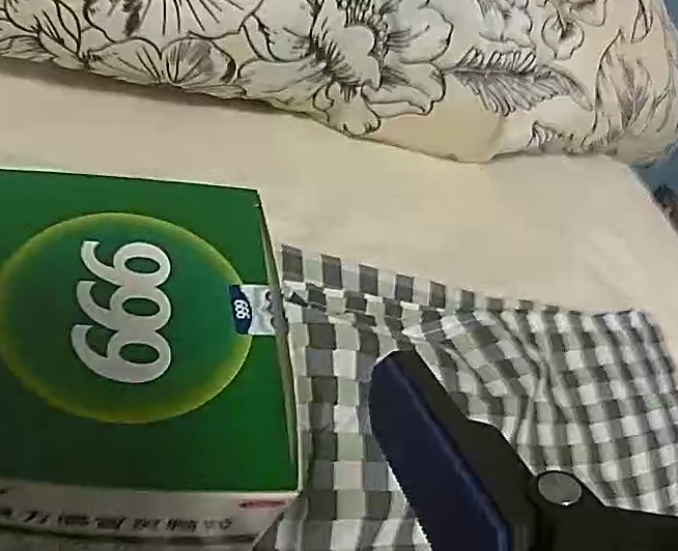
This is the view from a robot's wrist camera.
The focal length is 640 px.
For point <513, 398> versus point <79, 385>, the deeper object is point <513, 398>.
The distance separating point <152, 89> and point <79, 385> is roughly 25.6 centimetres.
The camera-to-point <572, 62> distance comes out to 41.5 centimetres.
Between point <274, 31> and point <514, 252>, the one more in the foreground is point <274, 31>.
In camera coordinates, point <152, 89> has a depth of 33.7 centimetres.
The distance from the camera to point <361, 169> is 36.7 centimetres.
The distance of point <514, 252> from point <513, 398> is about 13.6 centimetres.
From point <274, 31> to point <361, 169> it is 9.8 centimetres.
